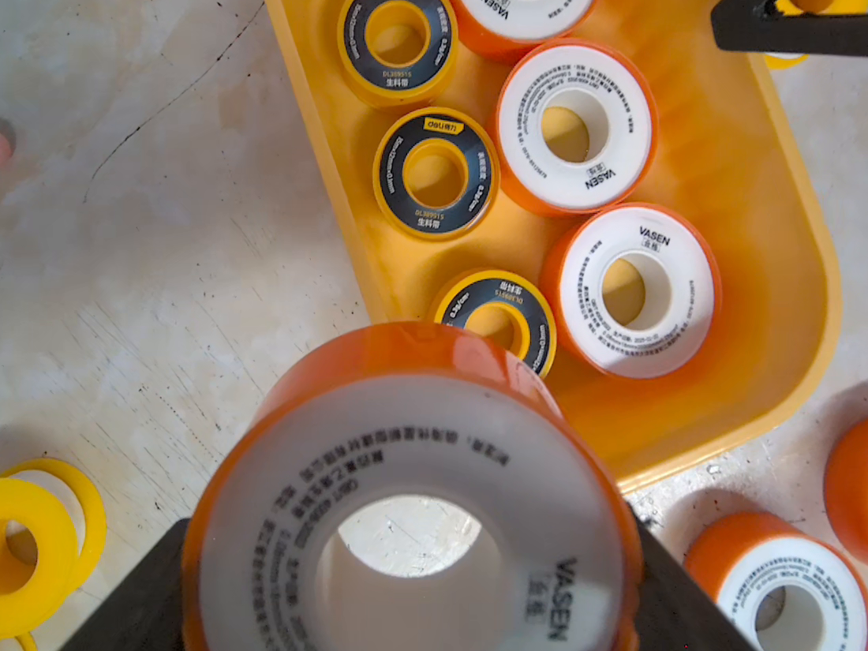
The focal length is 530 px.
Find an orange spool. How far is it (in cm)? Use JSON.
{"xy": [780, 582], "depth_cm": 21.8}
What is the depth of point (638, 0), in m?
0.231
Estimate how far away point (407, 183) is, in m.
0.231
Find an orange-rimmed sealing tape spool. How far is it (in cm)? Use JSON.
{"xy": [332, 649], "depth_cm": 8.1}
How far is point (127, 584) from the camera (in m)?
0.076
